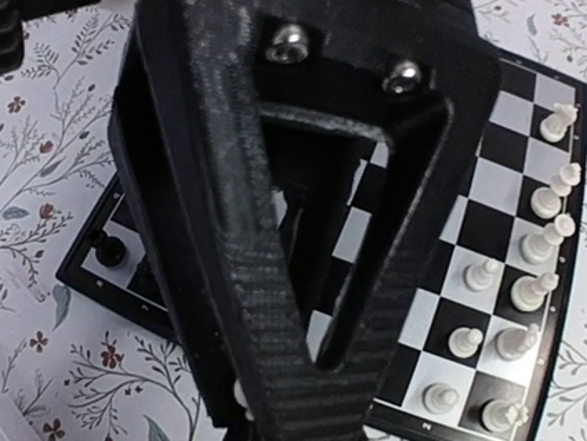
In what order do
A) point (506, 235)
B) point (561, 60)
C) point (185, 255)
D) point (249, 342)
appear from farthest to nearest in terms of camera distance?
point (561, 60), point (506, 235), point (185, 255), point (249, 342)

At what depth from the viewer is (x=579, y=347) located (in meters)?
0.243

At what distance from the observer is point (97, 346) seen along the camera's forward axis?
252mm

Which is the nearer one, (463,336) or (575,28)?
(463,336)

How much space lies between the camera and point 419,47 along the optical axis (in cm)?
7.0

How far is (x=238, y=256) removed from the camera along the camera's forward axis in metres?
0.066

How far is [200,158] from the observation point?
0.207 feet

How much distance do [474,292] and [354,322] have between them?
0.190m

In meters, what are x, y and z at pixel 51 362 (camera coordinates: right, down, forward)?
(-0.143, 0.086, 0.247)

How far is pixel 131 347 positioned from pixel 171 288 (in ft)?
0.599

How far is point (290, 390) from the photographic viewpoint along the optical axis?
0.072 metres

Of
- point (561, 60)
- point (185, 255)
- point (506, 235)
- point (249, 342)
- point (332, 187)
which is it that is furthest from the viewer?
point (561, 60)

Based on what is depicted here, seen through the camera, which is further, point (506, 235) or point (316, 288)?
point (506, 235)

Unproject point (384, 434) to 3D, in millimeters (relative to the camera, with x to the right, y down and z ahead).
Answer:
(48, 114, 230)

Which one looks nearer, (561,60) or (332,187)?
(332,187)

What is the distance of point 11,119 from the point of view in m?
0.320

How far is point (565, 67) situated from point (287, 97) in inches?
14.15

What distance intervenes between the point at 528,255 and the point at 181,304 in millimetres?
219

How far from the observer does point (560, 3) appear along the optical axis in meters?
0.366

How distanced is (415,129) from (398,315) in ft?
0.108

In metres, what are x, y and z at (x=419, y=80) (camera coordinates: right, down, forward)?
(0.020, -0.023, 0.072)

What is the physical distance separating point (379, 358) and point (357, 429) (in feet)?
0.045

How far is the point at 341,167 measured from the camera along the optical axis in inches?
4.56
